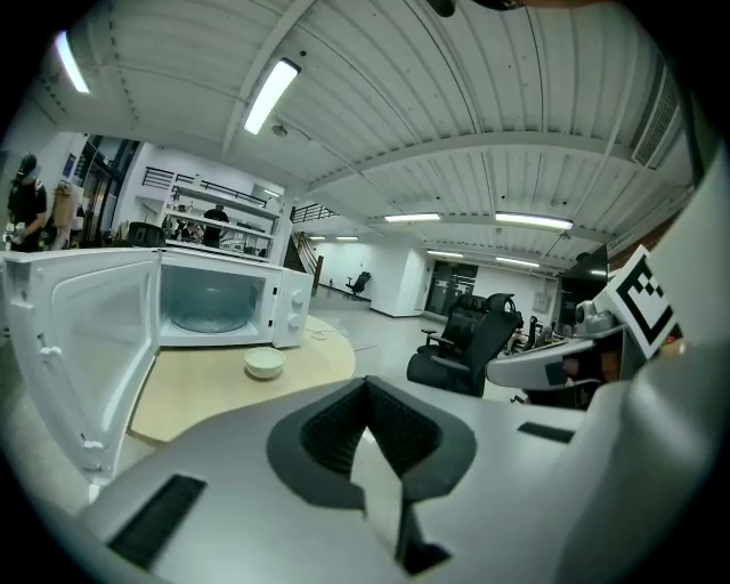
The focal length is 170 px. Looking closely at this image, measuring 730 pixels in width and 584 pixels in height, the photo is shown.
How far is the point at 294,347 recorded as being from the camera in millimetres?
569

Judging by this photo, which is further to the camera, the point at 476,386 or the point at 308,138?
the point at 308,138

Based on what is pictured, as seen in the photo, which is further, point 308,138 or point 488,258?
point 488,258

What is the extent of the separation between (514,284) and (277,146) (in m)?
6.70

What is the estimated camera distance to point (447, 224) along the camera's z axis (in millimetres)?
3859

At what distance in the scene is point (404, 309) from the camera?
5.66 metres

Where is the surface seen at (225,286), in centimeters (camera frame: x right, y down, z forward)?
(-55.1, -2.5, 57.9)

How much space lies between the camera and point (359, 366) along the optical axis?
2.03 metres

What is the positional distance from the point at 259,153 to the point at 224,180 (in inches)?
130.27

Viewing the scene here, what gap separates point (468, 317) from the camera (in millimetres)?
1876

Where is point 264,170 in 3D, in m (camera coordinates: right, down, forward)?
(-1.995, -2.456, 2.742)

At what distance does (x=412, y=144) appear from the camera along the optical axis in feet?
5.98

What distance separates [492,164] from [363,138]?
179.2 centimetres

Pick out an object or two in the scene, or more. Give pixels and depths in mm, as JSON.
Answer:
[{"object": "bowl", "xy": [265, 363], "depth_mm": 359}]

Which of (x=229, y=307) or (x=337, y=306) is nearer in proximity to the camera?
(x=229, y=307)

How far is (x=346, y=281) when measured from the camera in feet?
20.98

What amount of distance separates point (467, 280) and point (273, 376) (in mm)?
5848

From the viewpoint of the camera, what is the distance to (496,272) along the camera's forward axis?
4.56 meters
